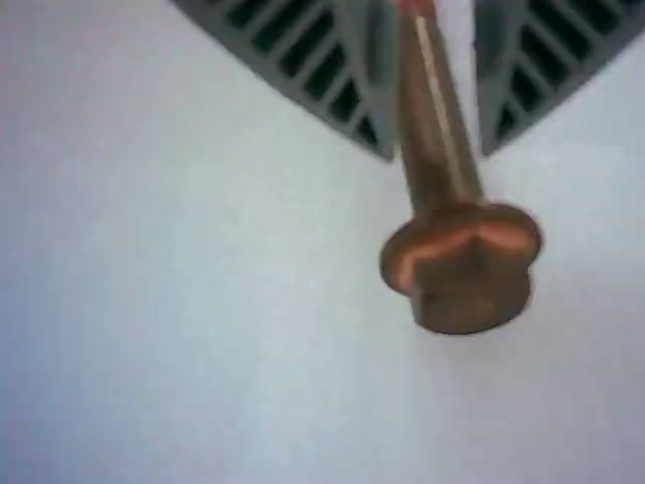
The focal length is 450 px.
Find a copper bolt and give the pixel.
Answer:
(448, 216)

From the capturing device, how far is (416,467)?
20.0 centimetres
